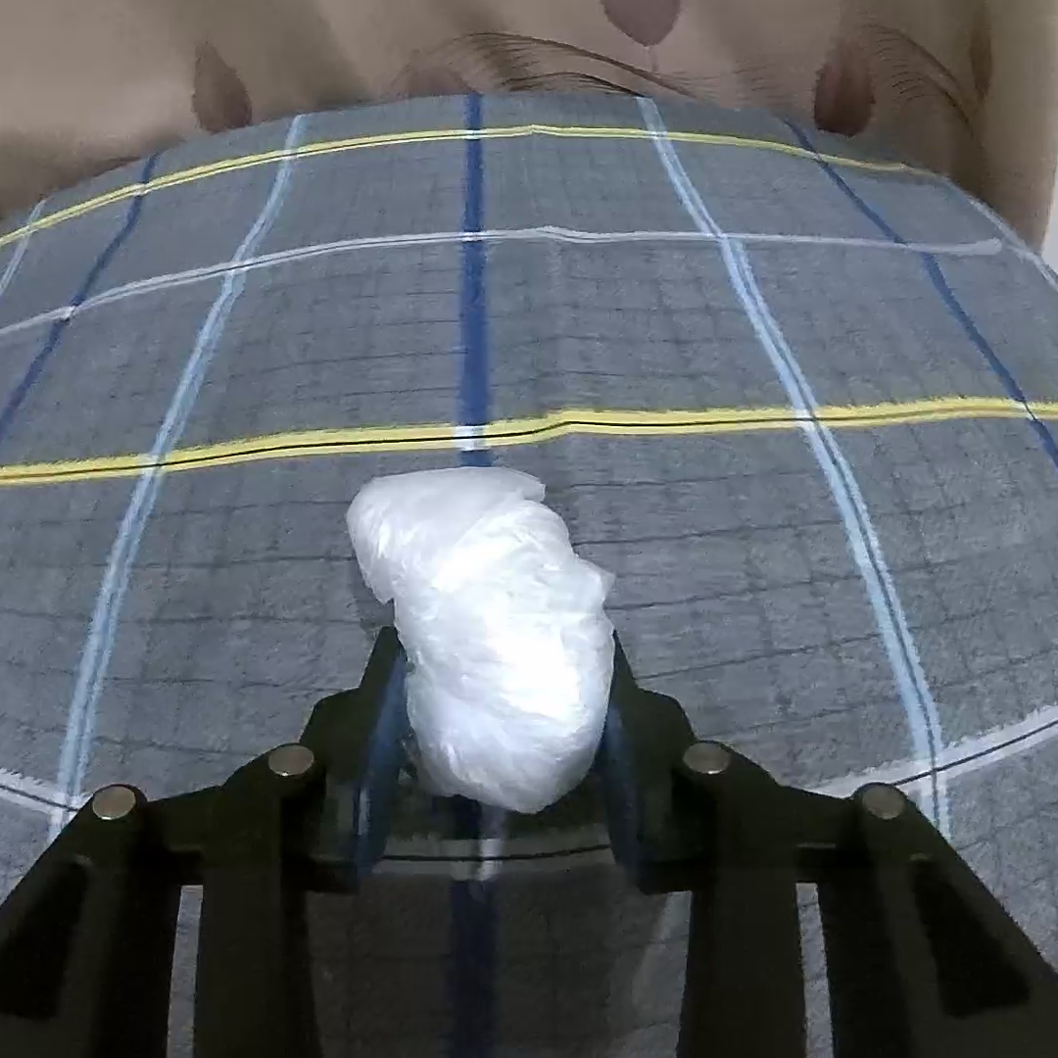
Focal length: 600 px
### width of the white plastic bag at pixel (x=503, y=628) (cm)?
roughly 3.5cm

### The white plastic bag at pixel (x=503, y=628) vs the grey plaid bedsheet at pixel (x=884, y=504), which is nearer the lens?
the white plastic bag

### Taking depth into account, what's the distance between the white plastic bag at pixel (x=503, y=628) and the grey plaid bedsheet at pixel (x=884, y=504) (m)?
roughly 0.119m

